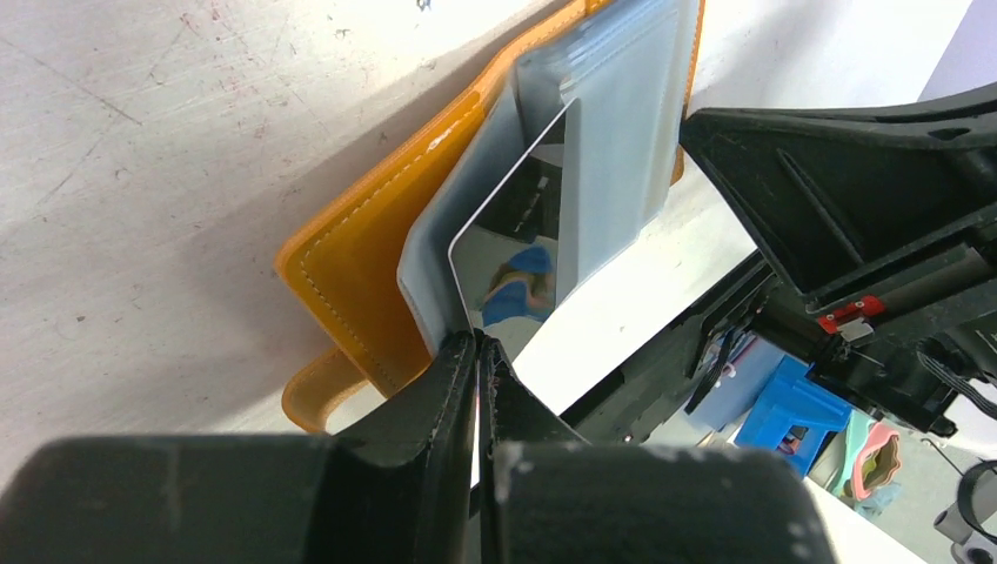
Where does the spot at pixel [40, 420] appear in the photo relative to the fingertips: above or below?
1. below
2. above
1.
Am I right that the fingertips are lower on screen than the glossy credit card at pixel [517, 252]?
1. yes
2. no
1.
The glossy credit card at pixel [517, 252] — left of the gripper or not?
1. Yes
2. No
2.
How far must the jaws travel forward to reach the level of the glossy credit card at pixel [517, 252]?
17 millimeters
